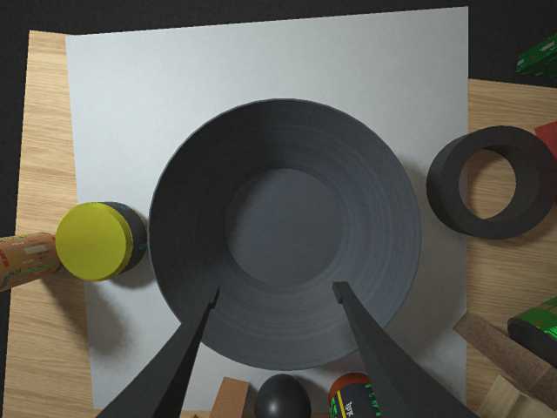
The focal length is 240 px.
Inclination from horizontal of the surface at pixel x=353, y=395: 90°
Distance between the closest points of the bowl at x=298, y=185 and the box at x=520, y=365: 4.2 inches
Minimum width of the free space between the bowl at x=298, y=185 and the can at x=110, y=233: 2.4 inches
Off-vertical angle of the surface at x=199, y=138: 31°
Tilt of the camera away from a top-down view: 4°
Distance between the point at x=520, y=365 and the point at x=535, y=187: 6.5 inches
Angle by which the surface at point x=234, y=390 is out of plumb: 0°
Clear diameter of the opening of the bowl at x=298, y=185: 8.9 inches
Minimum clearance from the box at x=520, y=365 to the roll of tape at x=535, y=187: 3.3 inches
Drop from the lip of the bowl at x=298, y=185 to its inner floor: 2.6 inches
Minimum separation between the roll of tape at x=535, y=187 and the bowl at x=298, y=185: 2.7 inches
